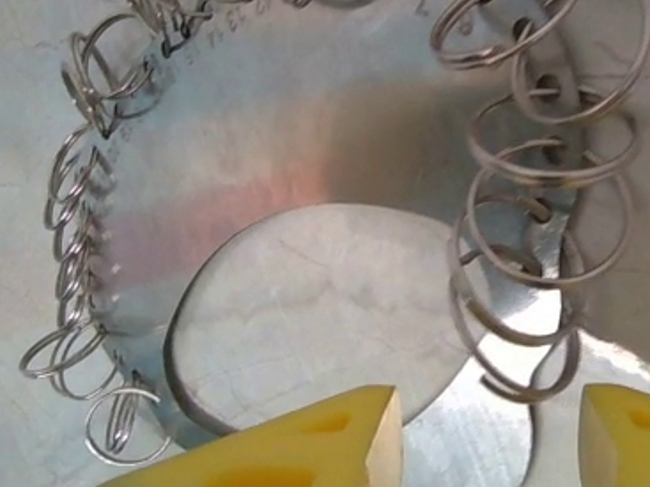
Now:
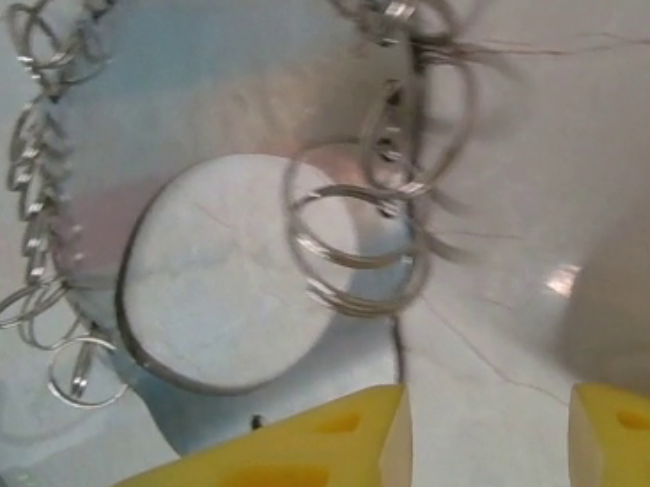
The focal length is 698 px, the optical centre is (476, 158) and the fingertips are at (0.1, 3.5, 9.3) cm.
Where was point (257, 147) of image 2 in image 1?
[365, 197]
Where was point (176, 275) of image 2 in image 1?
[247, 318]
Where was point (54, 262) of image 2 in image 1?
[89, 305]
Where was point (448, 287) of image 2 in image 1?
[614, 331]
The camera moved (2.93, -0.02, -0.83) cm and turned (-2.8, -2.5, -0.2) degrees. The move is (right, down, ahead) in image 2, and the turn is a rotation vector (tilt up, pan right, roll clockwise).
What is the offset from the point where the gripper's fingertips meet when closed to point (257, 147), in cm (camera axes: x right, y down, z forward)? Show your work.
Same point in image 1: (365, 197)
Lens distortion: small
Corrected for the turn = (365, 197) rotated by (2.8, 2.5, 0.2) degrees = (396, 162)
Disparity in x = 396 − 257 = 139 px
Pixels from centre = 396 − 476 = -80 px
Depth = (focal length × move right − pixels from centre × move ahead) ÷ disparity = (698 × 2.93 − (-80) × (-0.83)) ÷ 139 = (2045.14 − 66.4) ÷ 139 = 1978.74 ÷ 139 = 14.2 cm
Right of the camera = (x − centre x) × depth ÷ focal length = (257 − 476) × 14.2 ÷ 698 = -4.5 cm
Down from the camera = (y − centre y) × depth ÷ focal length = (147 − 158) × 14.2 ÷ 698 = -0.2 cm
From the fingertips = (right, down, depth) − fingertips = (-4.5, -0.2, 14.2) − (0.1, 3.5, 9.3) = (-4.6, -3.7, 4.9) cm
Is that point where the fingertips would close? no
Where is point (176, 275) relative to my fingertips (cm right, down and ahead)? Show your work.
Same point in image 1: (247, 318)
Lens distortion: small
Corrected for the turn = (247, 318) rotated by (2.8, 2.5, 0.2) degrees = (282, 280)
Disparity in x = 282 − 176 = 106 px
Pixels from centre = 282 − 476 = -194 px
Depth = (focal length × move right − pixels from centre × move ahead) ÷ disparity = (698 × 2.93 − (-194) × (-0.83)) ÷ 106 = (2045.14 − 161.02) ÷ 106 = 1884.12 ÷ 106 = 17.8 cm
Right of the camera = (x − centre x) × depth ÷ focal length = (176 − 476) × 17.8 ÷ 698 = -7.7 cm
Down from the camera = (y − centre y) × depth ÷ focal length = (275 − 158) × 17.8 ÷ 698 = 3.0 cm
From the fingertips = (right, down, depth) − fingertips = (-7.7, 3.0, 17.8) − (0.1, 3.5, 9.3) = (-7.8, -0.5, 8.5) cm
Is that point where the fingertips would close? no
